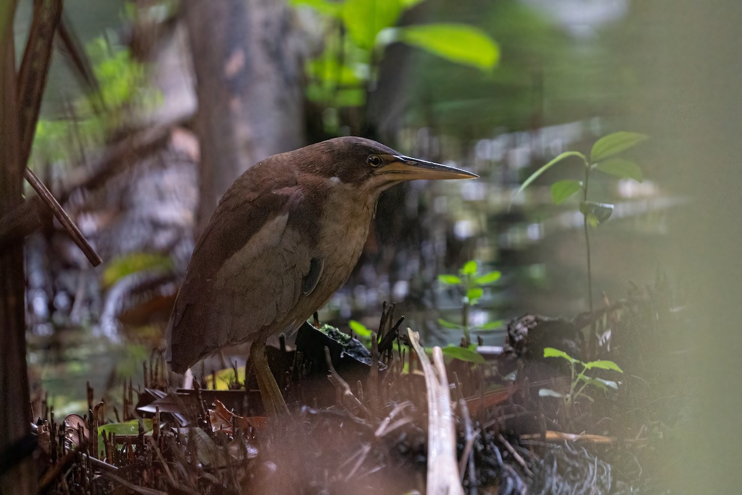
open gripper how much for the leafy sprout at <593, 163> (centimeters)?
I'd estimate 5.6 centimeters.
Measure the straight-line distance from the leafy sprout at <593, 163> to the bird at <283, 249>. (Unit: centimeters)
It comes to 20.0 centimeters.
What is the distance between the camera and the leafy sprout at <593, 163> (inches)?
About 24.4 inches from the camera.
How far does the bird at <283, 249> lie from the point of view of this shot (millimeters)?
Estimated at 559 millimeters.
